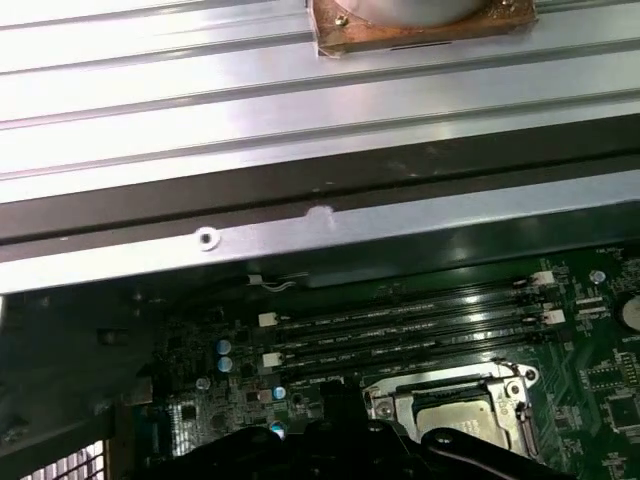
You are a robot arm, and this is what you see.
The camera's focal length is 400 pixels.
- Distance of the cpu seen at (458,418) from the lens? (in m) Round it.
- That's 0.20 m.
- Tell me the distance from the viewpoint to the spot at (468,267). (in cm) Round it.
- Looks like 22 cm.
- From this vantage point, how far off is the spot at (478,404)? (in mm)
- I'd say 203 mm.
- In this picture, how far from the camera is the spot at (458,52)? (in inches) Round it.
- Around 11 in.
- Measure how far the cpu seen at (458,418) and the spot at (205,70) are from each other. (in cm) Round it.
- Roughly 27 cm.
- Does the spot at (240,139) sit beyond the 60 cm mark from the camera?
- No
